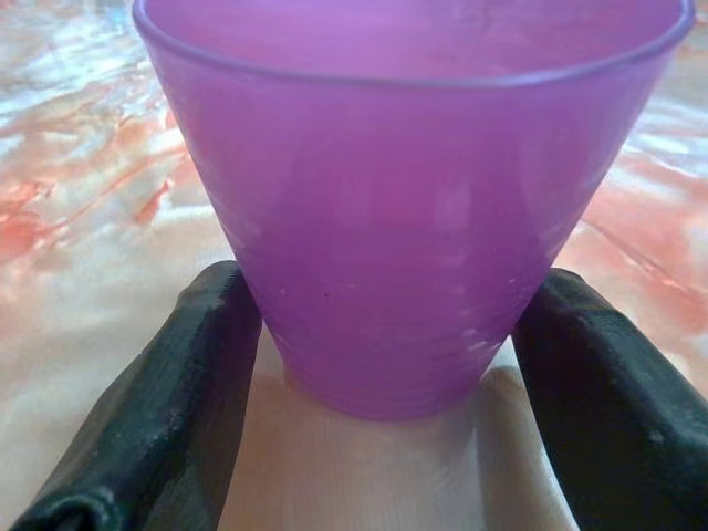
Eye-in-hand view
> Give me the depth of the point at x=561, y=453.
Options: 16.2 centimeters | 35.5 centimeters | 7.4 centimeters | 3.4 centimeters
7.4 centimeters
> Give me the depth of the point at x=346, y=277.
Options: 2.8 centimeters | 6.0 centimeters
6.0 centimeters
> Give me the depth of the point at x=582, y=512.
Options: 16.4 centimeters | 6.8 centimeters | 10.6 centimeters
6.8 centimeters
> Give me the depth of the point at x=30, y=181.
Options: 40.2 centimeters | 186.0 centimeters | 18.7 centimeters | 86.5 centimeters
18.7 centimeters
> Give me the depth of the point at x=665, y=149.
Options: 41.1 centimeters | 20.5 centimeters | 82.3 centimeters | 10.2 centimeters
20.5 centimeters
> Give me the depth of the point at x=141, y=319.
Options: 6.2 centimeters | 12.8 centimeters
12.8 centimeters
